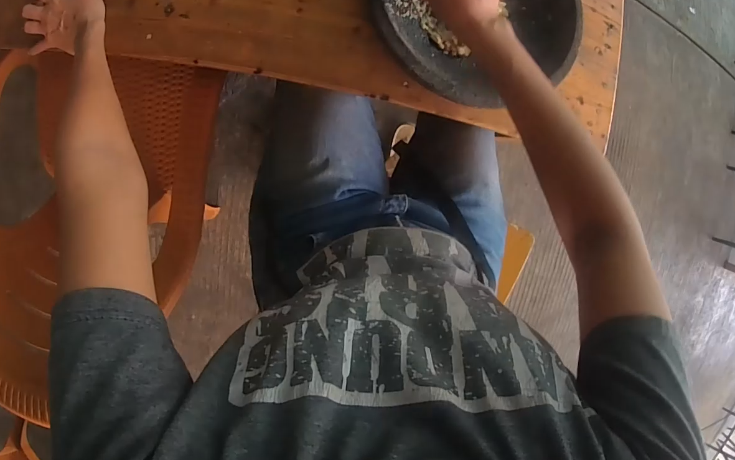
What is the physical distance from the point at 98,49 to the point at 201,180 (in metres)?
0.259

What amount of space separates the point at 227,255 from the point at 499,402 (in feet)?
3.019

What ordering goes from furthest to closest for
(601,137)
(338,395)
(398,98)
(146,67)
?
(146,67)
(601,137)
(398,98)
(338,395)

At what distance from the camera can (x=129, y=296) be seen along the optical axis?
0.179 metres

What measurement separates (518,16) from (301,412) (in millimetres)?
437

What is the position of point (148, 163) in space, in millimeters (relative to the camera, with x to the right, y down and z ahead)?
(-441, -125, 672)

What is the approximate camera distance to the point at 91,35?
0.276m

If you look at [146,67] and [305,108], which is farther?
[146,67]

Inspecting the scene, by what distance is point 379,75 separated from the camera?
39.2 cm

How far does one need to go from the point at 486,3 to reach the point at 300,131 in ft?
0.943

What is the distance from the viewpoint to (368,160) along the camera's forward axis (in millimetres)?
495

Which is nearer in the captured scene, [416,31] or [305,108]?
[416,31]

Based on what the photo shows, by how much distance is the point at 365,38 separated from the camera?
14.93 inches

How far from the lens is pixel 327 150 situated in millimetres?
473

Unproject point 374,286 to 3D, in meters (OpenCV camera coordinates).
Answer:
(0.005, 0.039, 0.260)

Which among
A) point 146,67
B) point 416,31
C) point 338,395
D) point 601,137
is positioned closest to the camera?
point 338,395

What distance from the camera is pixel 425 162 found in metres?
0.552

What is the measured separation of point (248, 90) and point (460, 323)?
2.816 ft

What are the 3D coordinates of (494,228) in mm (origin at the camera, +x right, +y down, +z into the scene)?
(183, 0, 534)

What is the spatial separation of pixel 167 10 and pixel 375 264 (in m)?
0.359

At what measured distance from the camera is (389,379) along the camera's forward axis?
0.661ft

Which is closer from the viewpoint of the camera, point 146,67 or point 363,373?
point 363,373

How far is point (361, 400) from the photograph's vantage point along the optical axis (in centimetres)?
19.3
